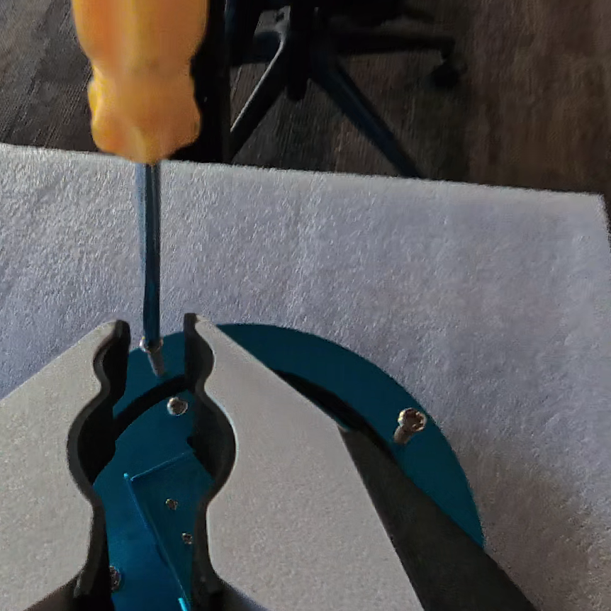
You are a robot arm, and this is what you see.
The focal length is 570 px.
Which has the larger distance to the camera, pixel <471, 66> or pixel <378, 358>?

That would be pixel <471, 66>.

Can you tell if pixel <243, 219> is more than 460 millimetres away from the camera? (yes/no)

no

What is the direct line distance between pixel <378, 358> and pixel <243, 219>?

I get 79 millimetres.

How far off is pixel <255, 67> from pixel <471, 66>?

About 467 millimetres, straight-line.

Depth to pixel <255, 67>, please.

It's 1411 millimetres away.

